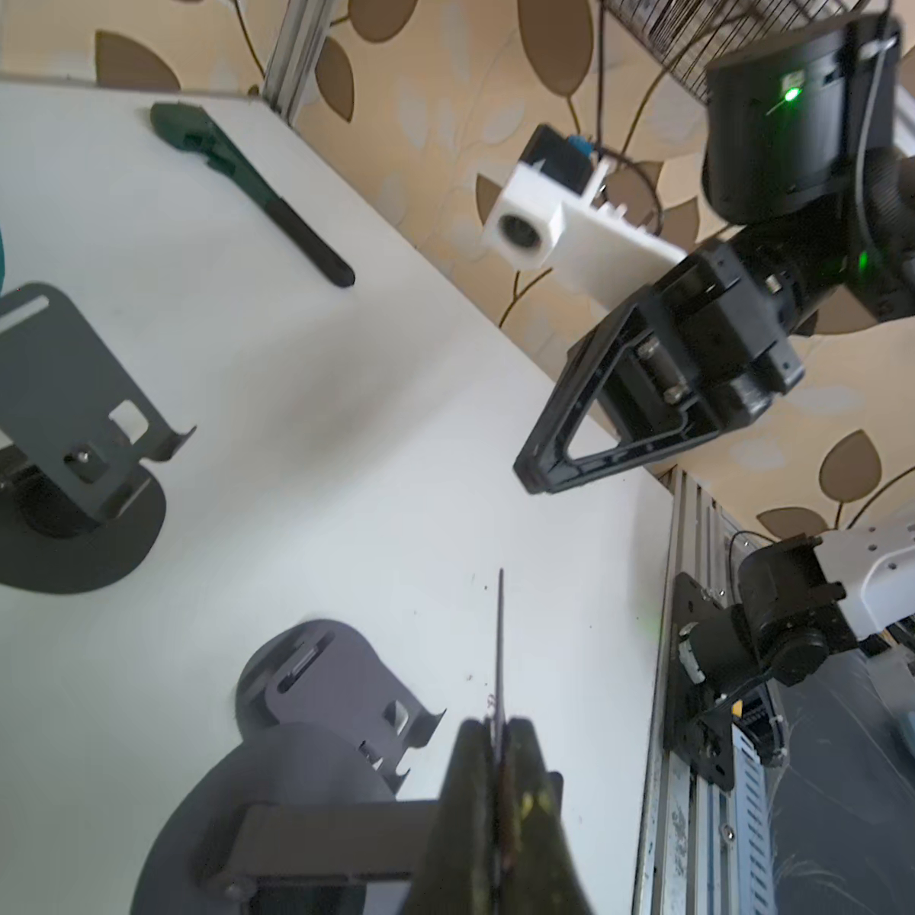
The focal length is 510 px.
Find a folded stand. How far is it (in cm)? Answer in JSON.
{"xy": [329, 688], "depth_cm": 27.0}
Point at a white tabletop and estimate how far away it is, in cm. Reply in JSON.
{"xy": [360, 356], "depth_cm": 46.6}
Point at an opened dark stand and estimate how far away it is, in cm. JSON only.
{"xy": [43, 379], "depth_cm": 20.7}
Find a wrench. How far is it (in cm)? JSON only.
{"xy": [242, 181], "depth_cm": 50.0}
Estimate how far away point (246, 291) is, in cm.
42.7
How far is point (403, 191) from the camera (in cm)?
71.6
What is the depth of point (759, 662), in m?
0.422
